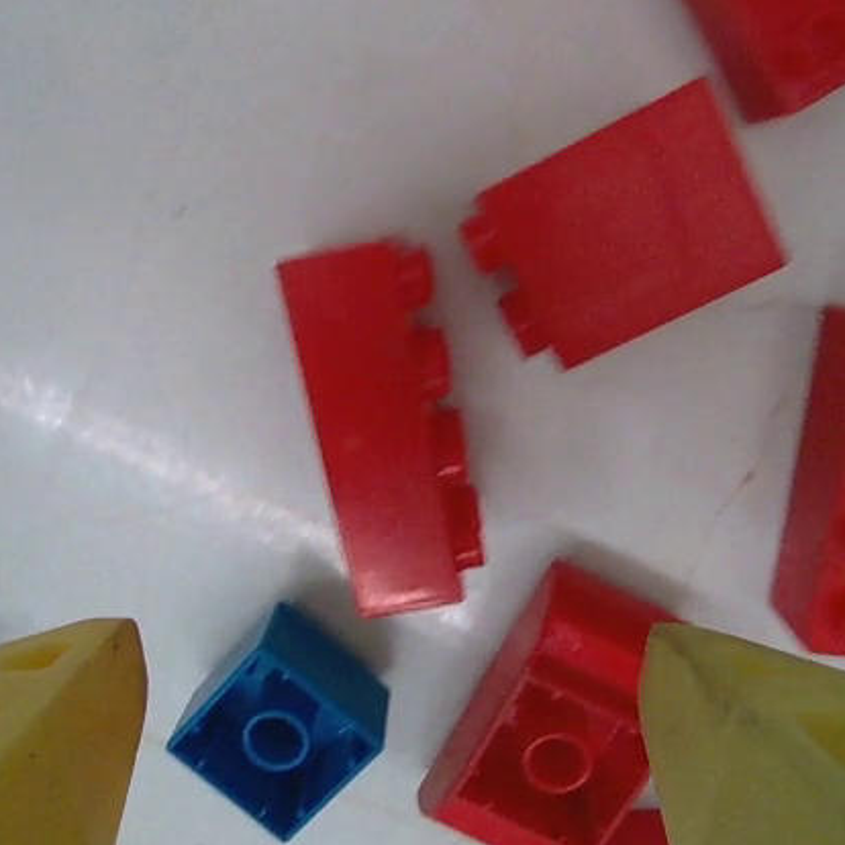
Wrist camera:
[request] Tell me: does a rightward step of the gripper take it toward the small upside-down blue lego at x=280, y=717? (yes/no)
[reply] no
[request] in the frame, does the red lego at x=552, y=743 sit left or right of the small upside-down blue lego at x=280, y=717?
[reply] right
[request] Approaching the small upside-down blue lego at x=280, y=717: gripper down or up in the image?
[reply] down
